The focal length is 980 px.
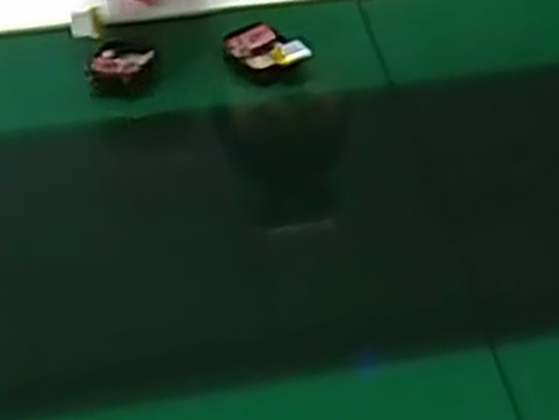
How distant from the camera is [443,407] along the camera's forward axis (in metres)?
0.442

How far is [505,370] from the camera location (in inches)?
18.23

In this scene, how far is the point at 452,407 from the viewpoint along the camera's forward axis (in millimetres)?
444

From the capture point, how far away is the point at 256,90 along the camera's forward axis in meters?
0.632

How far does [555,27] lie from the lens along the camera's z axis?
2.276ft

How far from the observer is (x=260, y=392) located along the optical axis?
0.436 m
